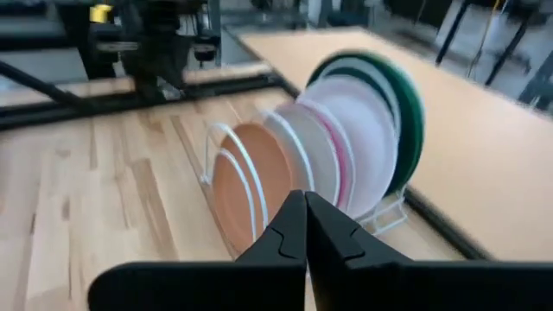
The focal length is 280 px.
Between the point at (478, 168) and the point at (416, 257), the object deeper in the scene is the point at (478, 168).
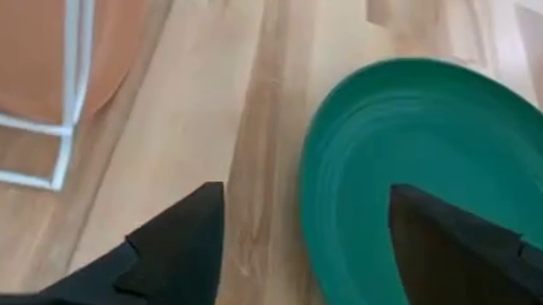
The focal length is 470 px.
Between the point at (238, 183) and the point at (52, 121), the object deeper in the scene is the point at (238, 183).
